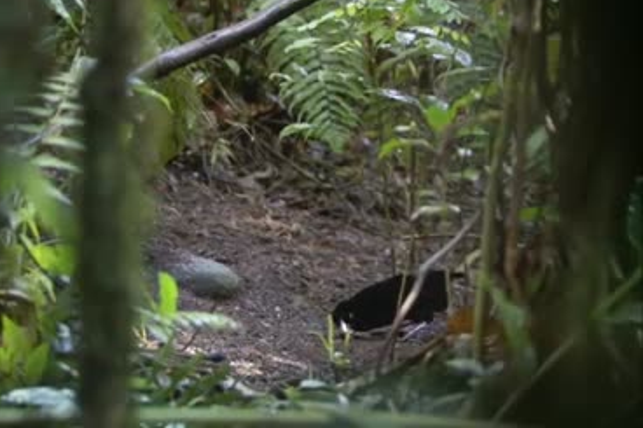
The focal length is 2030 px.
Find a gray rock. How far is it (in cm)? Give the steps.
Pixel: (198, 273)
Edges: (151, 255), (238, 289)
Size in the image = √((238 - 151)² + (289 - 255)²) = 93 px
True size ≈ 21.8 cm
Depth = focal length · true size / size in the image = 2030 · 21.8 / 93 = 475.8 cm
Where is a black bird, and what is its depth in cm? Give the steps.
Pixel: (387, 303)
Edges: (332, 317), (455, 275)
Size in the image = √((455 - 332)² + (317 - 275)²) = 130 px
True size ≈ 28.3 cm
Depth = focal length · true size / size in the image = 2030 · 28.3 / 130 = 441.9 cm
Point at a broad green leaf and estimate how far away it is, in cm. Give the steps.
Pixel: (55, 257)
Edges: (27, 245), (74, 266)
Size in the image = √((74 - 27)² + (266 - 245)²) = 51 px
True size ≈ 7.6 cm
Depth = focal length · true size / size in the image = 2030 · 7.6 / 51 = 302.5 cm
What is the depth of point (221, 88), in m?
5.752
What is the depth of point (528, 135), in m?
2.965
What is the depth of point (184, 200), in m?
5.414
